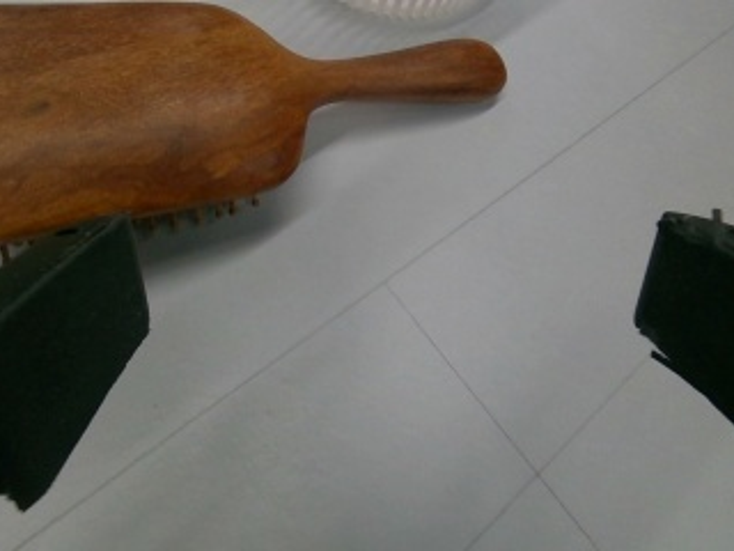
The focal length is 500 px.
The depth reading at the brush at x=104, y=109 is 14.9 centimetres.
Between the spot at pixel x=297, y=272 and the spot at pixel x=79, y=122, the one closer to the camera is the spot at pixel x=79, y=122.
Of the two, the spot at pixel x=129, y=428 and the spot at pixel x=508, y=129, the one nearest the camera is the spot at pixel x=129, y=428.
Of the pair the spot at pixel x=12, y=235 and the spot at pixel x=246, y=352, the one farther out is the spot at pixel x=246, y=352.
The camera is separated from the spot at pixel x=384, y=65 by 20.4 centimetres.
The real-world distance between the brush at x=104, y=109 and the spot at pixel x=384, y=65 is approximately 10.9 centimetres.
